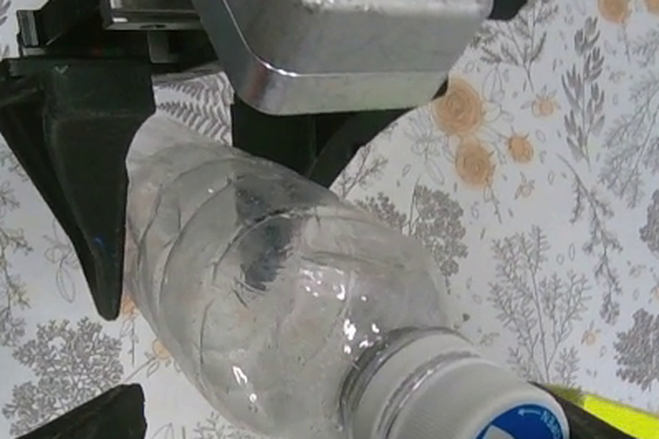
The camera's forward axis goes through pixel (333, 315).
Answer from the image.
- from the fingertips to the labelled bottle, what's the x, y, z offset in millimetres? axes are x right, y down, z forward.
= (-6, -20, -19)
